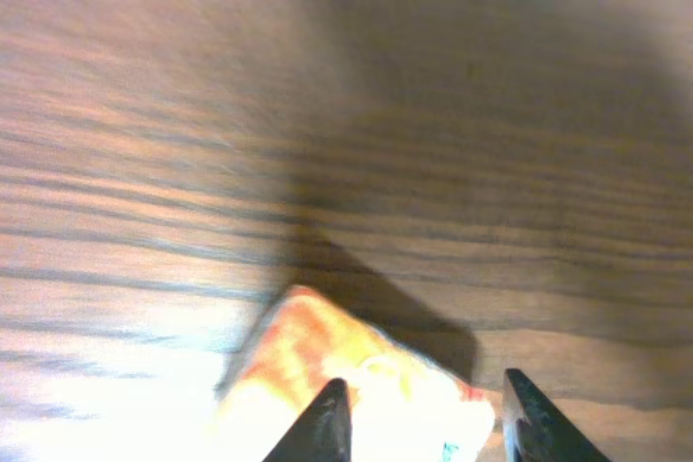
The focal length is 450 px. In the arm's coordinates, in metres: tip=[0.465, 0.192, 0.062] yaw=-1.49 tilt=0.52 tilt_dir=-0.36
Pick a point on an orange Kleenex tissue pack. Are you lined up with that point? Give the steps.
Orange Kleenex tissue pack: at (421, 413)
Spot straight below the gripper: (385, 374)
Offset right in the image ≈ 0.011 m
Offset up in the image ≈ -0.012 m
Image right, in the arm's axes = (cos(yaw), sin(yaw)) = (cos(-1.49), sin(-1.49)) = (0.081, -0.997)
Image up, in the arm's axes = (-sin(yaw), cos(yaw)) = (0.997, 0.081)
Move = offset right × image right + offset up × image up = 0.011 × (0.081, -0.997) + (-0.012) × (0.997, 0.081) = (-0.011, -0.012) m
New position = tip + move = (0.465, 0.192) + (-0.011, -0.012) = (0.454, 0.180) m
Distance to move = √((-0.011)² + (-0.012)²) = 0.016 m
Lined up (within 0.02 m)? 0.016 < 0.02, so yes
